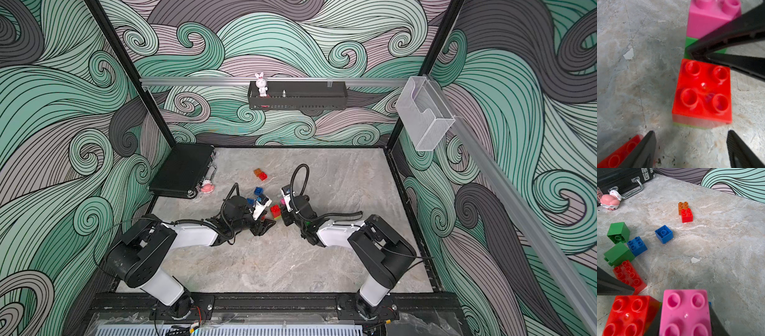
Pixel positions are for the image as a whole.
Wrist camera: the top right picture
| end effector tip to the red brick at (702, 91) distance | 39 millimetres |
